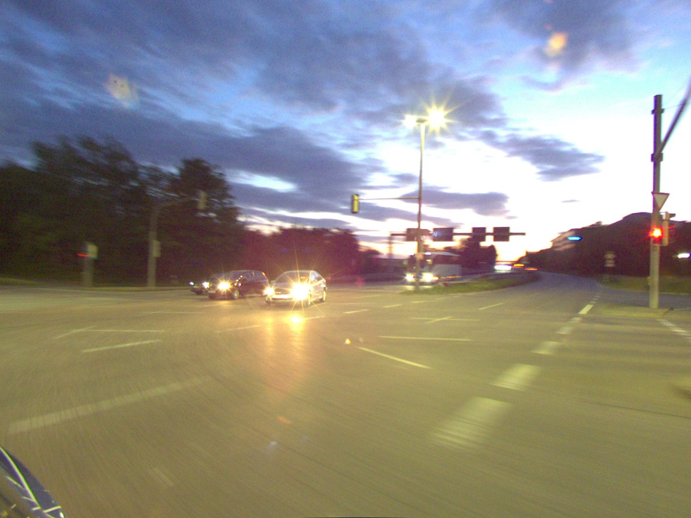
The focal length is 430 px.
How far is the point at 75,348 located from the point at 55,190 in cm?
4277

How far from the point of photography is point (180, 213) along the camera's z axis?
44176mm

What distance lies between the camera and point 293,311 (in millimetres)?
16013

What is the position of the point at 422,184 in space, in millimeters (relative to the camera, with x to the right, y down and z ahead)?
(5055, -4750, 28048)

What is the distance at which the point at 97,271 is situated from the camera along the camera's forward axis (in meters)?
42.2

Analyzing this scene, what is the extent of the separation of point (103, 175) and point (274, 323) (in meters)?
36.5

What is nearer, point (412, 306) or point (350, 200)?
point (412, 306)

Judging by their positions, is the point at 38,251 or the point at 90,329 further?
the point at 38,251

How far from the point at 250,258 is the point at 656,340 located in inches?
1834

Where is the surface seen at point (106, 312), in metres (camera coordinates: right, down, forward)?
(-8.46, 1.85, 15.55)

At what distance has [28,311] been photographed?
1572 cm

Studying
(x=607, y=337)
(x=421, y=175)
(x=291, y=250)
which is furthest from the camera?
(x=291, y=250)

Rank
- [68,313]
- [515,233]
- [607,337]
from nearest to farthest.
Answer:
[607,337]
[68,313]
[515,233]

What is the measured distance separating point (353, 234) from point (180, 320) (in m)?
52.9

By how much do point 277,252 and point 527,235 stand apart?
117 feet

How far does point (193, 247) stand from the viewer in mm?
45684

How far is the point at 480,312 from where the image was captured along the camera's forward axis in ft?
51.6

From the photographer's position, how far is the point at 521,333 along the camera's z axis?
10180 millimetres

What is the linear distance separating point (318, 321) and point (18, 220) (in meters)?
42.5

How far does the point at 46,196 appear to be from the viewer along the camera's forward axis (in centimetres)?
4012

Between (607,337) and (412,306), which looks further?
(412,306)

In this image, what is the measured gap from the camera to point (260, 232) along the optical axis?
64.8m

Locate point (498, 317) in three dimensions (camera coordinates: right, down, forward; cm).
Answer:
(497, 186, 1385)
